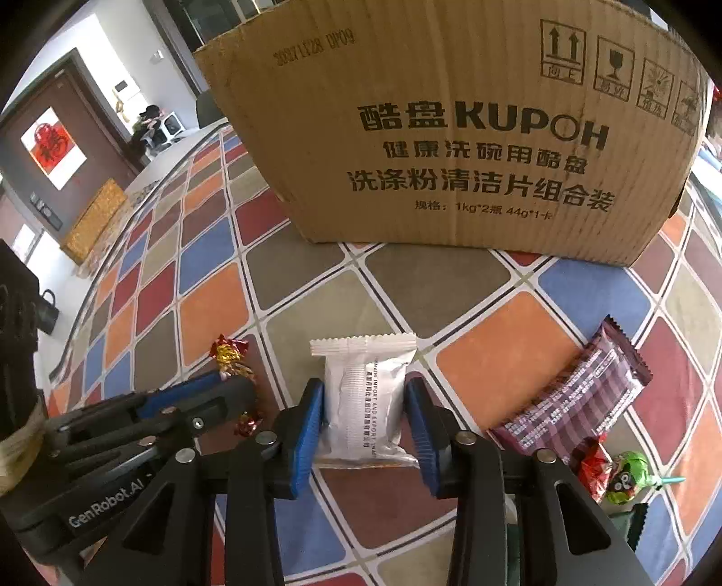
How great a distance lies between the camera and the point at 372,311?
0.153 m

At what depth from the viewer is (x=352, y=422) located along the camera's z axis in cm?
10.3

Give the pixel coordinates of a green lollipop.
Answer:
(627, 480)

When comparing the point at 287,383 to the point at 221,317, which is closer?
the point at 287,383

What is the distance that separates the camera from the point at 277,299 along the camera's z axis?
6.91 inches

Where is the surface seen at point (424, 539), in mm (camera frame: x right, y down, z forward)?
(26, 102, 90)

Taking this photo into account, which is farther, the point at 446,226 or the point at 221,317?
the point at 221,317

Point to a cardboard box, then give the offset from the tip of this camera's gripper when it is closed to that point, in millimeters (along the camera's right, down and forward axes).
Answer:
[456,126], offset (34, -107, -43)

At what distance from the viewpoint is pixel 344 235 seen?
172mm

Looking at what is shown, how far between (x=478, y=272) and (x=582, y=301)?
0.066 metres

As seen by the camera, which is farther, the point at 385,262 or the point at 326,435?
the point at 385,262

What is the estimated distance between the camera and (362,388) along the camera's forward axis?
0.106 m

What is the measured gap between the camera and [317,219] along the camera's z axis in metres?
0.161

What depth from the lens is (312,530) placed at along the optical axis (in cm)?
10.3

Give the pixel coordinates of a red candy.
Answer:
(591,469)

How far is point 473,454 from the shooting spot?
0.212ft

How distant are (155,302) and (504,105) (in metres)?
0.308

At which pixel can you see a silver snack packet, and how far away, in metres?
(363, 397), 0.104 metres

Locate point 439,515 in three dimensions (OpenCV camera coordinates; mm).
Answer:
(33, 90, 95)

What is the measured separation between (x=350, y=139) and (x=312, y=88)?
3.0cm

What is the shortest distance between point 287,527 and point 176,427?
7.7 cm

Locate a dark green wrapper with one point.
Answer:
[634,523]

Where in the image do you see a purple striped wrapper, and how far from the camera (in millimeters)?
(582, 397), 93 millimeters
